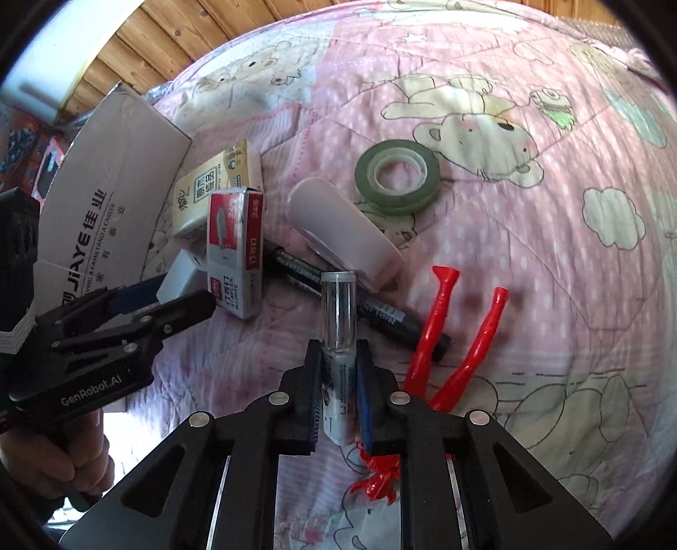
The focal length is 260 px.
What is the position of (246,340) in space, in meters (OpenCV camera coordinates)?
(-0.052, 0.035, 0.144)

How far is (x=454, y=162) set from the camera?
0.424ft

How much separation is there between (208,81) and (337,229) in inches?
14.83

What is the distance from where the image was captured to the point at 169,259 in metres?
0.190

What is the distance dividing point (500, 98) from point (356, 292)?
0.589ft

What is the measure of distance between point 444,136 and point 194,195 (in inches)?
6.79

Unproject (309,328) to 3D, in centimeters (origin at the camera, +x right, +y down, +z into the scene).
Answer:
(-1.4, 2.5, 13.4)

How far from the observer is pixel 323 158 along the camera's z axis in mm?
159

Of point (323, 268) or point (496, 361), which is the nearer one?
point (496, 361)

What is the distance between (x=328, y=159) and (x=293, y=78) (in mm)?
133

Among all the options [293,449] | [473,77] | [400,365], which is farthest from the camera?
[473,77]

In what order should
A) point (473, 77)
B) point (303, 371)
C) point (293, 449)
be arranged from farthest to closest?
1. point (473, 77)
2. point (303, 371)
3. point (293, 449)

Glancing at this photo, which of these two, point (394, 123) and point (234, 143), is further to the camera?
point (234, 143)

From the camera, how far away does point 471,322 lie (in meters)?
0.109

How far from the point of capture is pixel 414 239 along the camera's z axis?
12.7 cm

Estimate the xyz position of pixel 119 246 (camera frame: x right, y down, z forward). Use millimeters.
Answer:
(-188, -30, 169)

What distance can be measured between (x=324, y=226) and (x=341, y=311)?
35 millimetres

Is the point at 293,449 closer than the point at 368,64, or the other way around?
the point at 293,449

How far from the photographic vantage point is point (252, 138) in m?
0.190

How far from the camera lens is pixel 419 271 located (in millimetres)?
123

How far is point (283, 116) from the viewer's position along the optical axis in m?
0.185

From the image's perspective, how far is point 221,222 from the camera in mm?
129

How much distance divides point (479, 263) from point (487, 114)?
112mm
